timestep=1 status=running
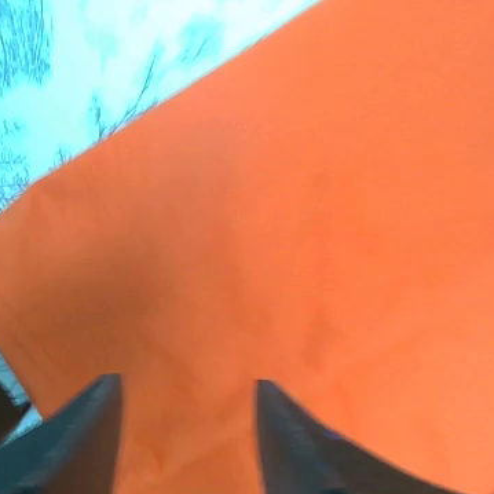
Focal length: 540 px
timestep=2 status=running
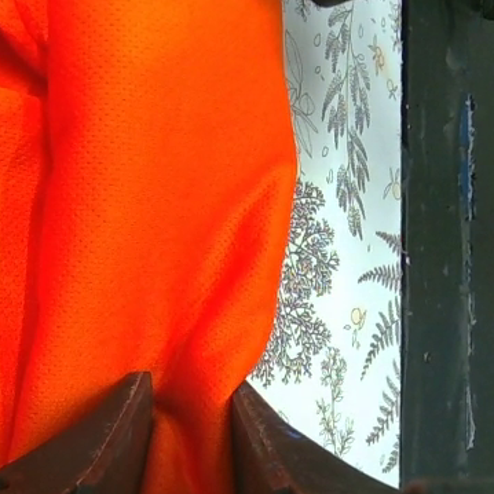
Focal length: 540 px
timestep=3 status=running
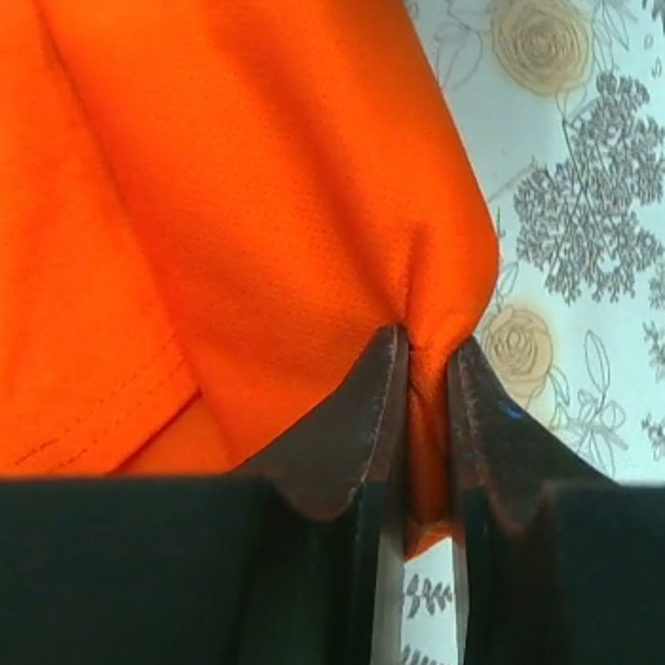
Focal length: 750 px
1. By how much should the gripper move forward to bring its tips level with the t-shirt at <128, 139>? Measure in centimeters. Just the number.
3.9
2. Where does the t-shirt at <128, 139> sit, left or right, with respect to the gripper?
left
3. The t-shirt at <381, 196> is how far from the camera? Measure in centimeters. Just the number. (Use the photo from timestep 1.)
22.8
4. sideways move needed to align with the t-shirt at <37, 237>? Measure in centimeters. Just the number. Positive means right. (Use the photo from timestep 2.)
-3.6
